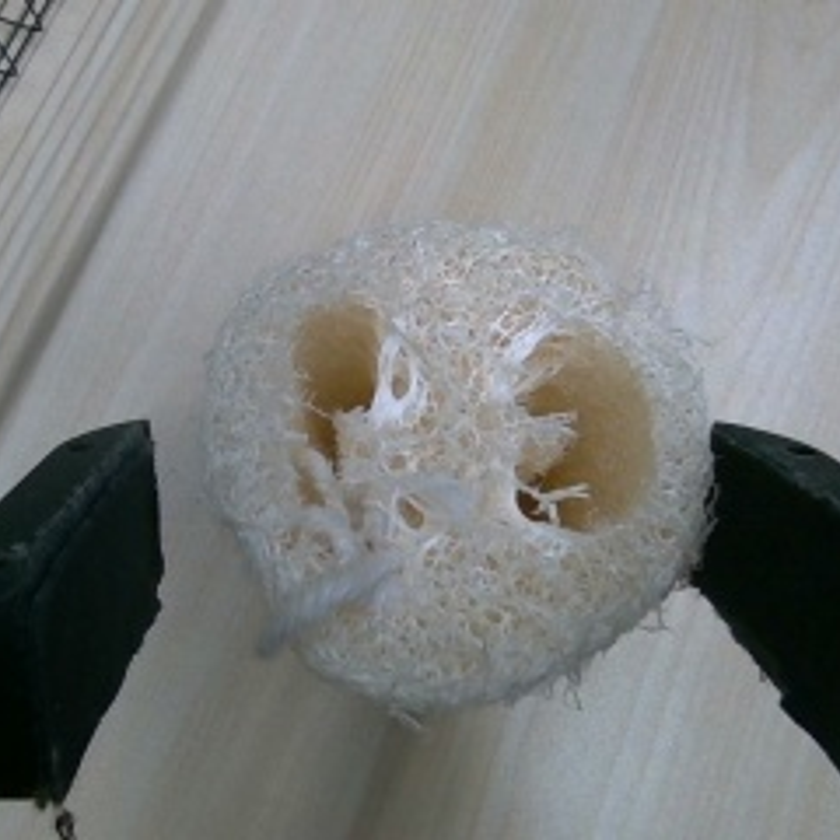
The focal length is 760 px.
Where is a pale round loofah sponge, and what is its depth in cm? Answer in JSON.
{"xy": [460, 428], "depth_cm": 9.0}
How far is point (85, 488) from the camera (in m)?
0.08
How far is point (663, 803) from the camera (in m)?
0.15
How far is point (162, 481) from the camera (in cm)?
16.5
